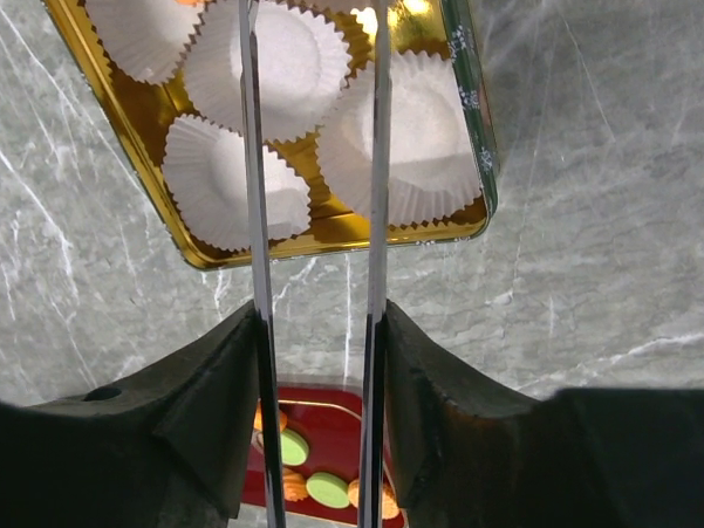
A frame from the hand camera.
depth relative to the camera, the orange cookie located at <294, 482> vs the shiny gold square tray located at <429, 21>: farther or closer?
farther

In the camera view, which horizontal direction from the gripper is the shiny gold square tray located at <429, 21> in?
right

When the red tray located at <322, 413> is the comparison point, does the shiny gold square tray located at <429, 21> sit farther from the camera or closer to it?
closer

Moving the shiny gold square tray located at <429, 21> horizontally to reach the orange cookie: right or left?
left

which way does the shiny gold square tray located at <429, 21> need to move to get to the red tray located at <322, 413>? left or right?
left

